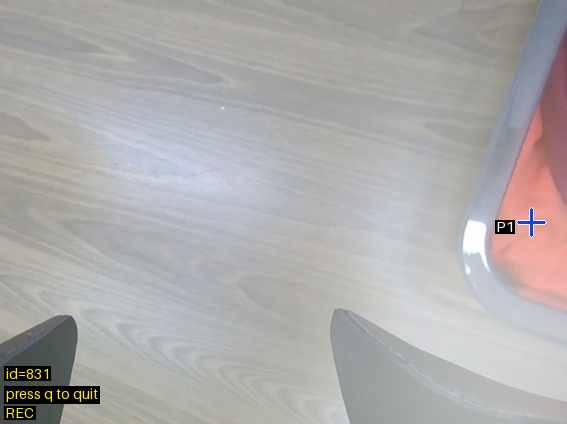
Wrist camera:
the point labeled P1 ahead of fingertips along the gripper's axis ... 9.0 cm.
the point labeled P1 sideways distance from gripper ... Right: 17.7 cm.
